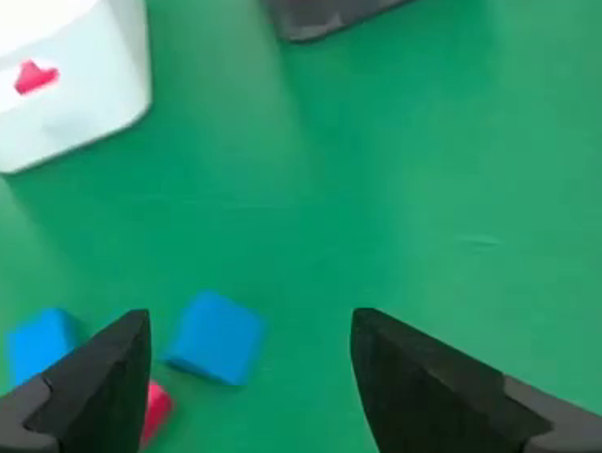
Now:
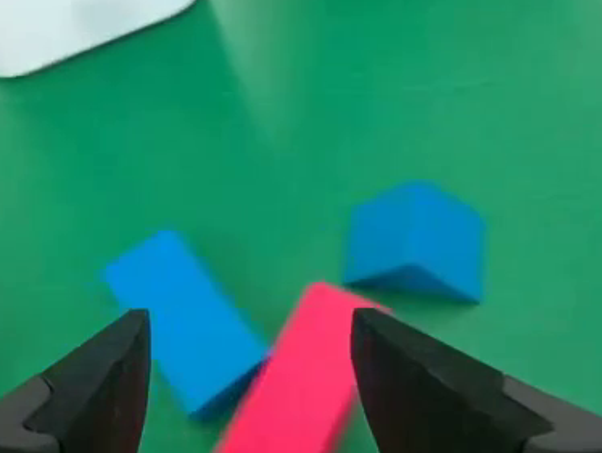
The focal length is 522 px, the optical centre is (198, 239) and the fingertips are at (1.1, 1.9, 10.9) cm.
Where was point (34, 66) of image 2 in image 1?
[21, 165]
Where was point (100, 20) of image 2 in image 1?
[64, 134]
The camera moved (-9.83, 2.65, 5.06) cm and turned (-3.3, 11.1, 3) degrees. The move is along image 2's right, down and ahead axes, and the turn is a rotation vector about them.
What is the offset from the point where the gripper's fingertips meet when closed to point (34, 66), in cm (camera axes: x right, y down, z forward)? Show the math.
In image 1: (21, 165)
Lens distortion: small
With the camera's turn undone = (21, 165) rotated by (3.3, -11.1, -3) degrees = (-109, 139)
Disparity in x = -109 − 34 = -143 px
Pixels from centre = -109 − 198 = -307 px
Depth = (focal length × move right − pixels from centre × move ahead) / disparity = (522 × (-9.83) − (-307) × 5.06) / (-143) = (-5131.26 − (-1553.42)) / (-143) = -3577.84 / (-143) = 25.0 cm
Right of the camera = (x − centre x) × depth / focal length = (34 − 198) × 25.0 / 522 = -7.9 cm
Down from the camera = (y − centre y) × depth / focal length = (66 − 239) × 25.0 / 522 = -8.3 cm
From the fingertips = (right, down, depth) − fingertips = (-7.9, -8.3, 25.0) − (1.1, 1.9, 10.9) = (-9.0, -10.2, 14.1) cm
Is that point where the fingertips would close? no
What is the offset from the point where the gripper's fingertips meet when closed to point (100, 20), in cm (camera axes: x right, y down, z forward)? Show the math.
In image 1: (64, 134)
Lens distortion: small
With the camera's turn undone = (64, 134) rotated by (3.3, -11.1, -3) degrees = (-61, 104)
Disparity in x = -61 − 100 = -161 px
Pixels from centre = -61 − 198 = -259 px
Depth = (focal length × move right − pixels from centre × move ahead) / disparity = (522 × (-9.83) − (-259) × 5.06) / (-161) = (-5131.26 − (-1310.54)) / (-161) = -3820.72 / (-161) = 23.7 cm
Right of the camera = (x − centre x) × depth / focal length = (100 − 198) × 23.7 / 522 = -4.4 cm
Down from the camera = (y − centre y) × depth / focal length = (20 − 239) × 23.7 / 522 = -9.9 cm
From the fingertips = (right, down, depth) − fingertips = (-4.4, -9.9, 23.7) − (1.1, 1.9, 10.9) = (-5.5, -11.8, 12.8) cm
Is that point where the fingertips would close? no
